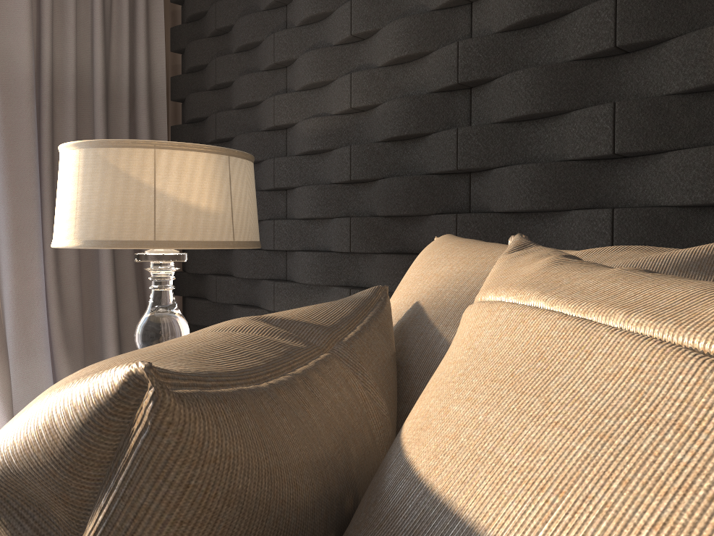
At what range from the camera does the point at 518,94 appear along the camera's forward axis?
1.32 meters

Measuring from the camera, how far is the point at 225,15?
2.33m

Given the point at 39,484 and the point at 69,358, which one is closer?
the point at 39,484

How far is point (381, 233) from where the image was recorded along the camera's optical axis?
1.71 metres

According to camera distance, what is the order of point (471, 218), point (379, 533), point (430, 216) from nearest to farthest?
point (379, 533) < point (471, 218) < point (430, 216)

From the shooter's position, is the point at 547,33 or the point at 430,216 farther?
the point at 430,216

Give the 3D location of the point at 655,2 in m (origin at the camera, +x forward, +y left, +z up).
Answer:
(1.09, -0.53, 0.48)

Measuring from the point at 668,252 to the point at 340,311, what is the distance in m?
0.32

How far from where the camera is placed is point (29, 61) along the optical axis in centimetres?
237

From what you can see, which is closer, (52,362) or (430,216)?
(430,216)

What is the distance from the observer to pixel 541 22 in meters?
1.31

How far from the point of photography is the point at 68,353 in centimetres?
244

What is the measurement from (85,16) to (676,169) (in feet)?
7.76

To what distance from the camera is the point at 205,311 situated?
8.25ft

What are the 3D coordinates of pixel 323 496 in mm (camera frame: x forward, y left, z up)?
(332, 17, -117)

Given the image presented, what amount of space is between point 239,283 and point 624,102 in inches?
60.9

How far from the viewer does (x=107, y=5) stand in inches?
103

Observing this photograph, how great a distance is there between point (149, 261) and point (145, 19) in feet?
5.18

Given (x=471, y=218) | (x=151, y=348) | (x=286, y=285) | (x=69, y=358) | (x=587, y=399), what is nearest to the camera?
(x=587, y=399)

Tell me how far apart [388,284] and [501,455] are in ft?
4.62

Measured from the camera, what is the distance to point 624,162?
3.86 ft

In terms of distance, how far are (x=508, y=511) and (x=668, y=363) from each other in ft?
0.28

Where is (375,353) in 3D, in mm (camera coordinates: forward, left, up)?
(596, -17, -79)
